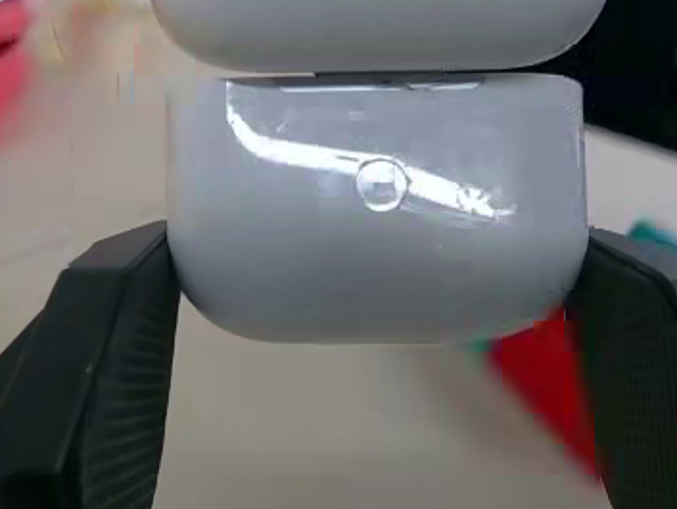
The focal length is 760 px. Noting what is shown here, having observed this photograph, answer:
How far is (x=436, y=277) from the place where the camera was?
0.09m

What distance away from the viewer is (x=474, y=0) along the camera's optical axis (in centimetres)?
8.1

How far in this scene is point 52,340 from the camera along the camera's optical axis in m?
0.07

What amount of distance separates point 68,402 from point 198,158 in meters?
0.04

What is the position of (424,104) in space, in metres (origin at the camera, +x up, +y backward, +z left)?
(0.017, -0.087, -0.010)

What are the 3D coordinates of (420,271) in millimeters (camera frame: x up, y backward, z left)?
(-2, -86, -9)

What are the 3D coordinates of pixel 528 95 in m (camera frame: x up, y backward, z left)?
(0.019, -0.090, -0.022)

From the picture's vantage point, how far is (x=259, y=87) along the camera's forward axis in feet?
0.29

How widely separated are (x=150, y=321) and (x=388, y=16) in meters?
0.04

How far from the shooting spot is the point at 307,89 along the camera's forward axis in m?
0.09

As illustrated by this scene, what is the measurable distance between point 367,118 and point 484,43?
1.6 cm

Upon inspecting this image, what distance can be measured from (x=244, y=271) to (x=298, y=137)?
0.02 m

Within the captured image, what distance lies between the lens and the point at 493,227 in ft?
0.28

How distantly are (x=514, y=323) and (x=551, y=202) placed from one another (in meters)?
0.01

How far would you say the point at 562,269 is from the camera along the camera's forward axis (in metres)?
0.09

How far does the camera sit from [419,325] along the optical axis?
9.0cm

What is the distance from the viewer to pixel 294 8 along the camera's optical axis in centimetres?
8.1
